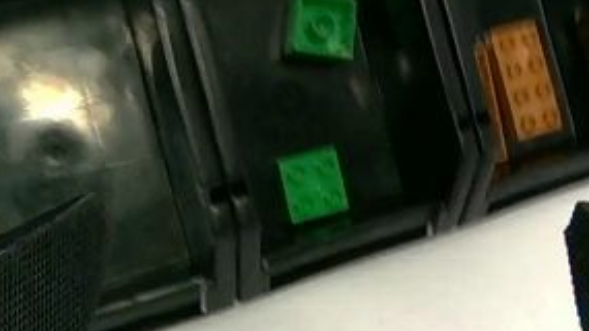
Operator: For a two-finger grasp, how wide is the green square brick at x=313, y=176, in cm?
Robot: 3.0 centimetres.
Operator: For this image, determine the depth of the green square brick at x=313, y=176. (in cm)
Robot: 41.2 centimetres.
